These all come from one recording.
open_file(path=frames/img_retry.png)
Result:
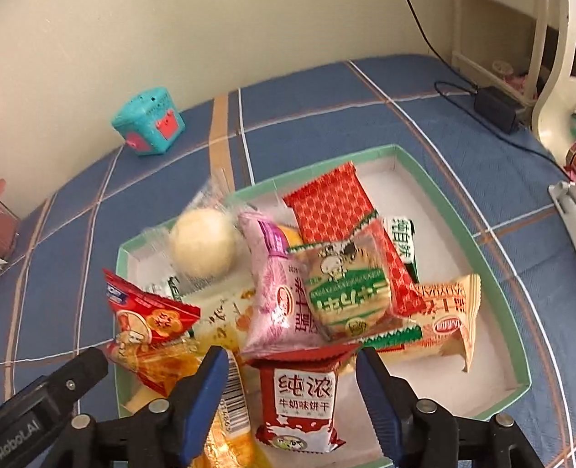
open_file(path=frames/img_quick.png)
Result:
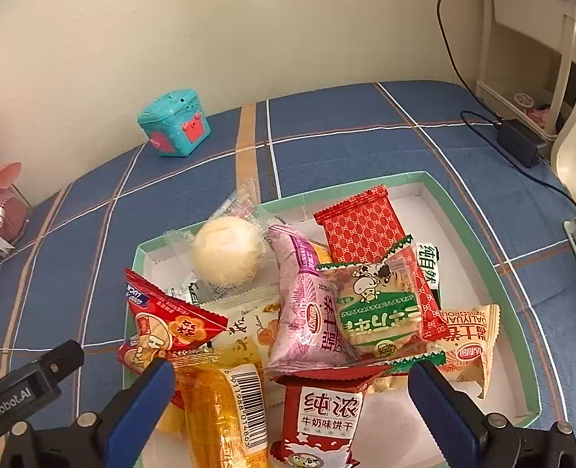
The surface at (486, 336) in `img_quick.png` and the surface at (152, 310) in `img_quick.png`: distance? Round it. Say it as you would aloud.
Twenty-one centimetres.
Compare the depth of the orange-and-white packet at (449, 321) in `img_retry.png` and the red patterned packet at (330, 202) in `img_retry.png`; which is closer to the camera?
The orange-and-white packet.
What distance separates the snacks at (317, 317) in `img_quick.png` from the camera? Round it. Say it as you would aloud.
Sixteen centimetres.
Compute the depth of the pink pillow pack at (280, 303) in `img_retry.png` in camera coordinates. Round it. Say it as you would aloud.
Sixteen centimetres.
